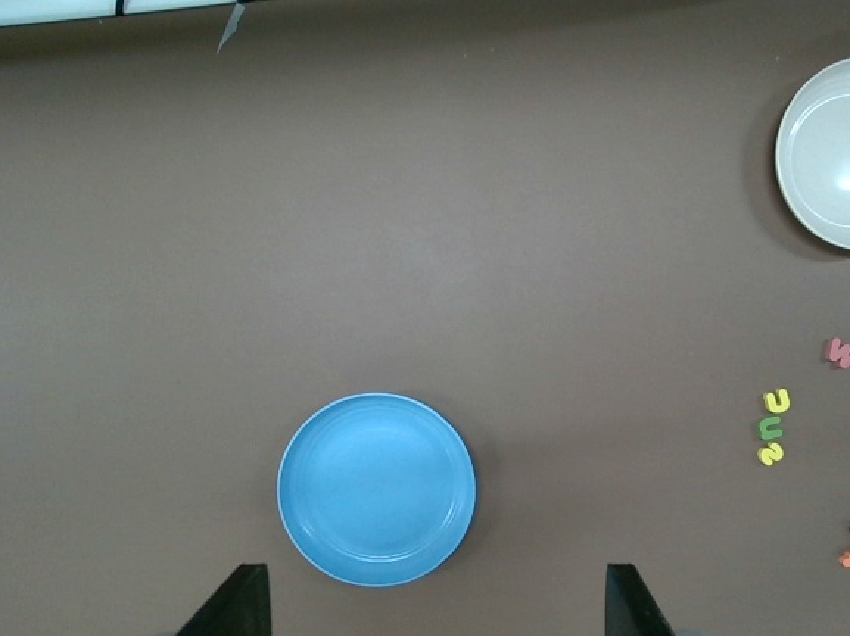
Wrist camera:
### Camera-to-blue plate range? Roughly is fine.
23 in

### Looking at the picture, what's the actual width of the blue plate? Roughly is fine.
8 in

